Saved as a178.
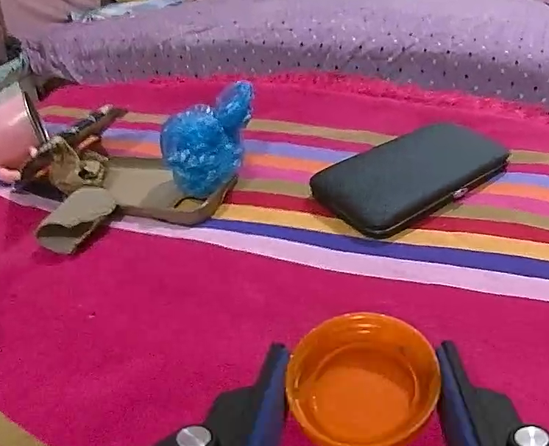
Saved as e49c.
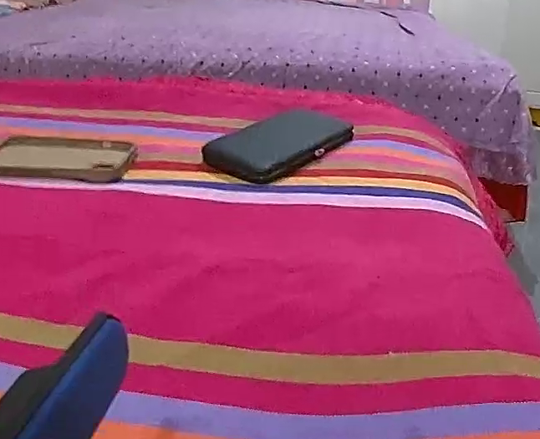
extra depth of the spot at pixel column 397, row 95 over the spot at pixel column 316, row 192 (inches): 27.4
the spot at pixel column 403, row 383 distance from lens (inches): 9.4
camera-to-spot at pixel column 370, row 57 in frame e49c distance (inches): 44.5
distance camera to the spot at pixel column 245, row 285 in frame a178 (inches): 10.4
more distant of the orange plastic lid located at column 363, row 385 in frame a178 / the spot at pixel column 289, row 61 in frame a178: spot at pixel column 289, row 61 in frame a178
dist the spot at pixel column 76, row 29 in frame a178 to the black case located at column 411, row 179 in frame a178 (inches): 63.2
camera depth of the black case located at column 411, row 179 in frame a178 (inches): 12.2
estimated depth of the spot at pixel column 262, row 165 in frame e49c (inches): 17.1
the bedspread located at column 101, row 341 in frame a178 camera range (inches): 9.3
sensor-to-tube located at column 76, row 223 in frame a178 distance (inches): 12.0
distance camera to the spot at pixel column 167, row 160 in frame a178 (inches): 13.3
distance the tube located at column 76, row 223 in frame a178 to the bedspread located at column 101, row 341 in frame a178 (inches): 4.1
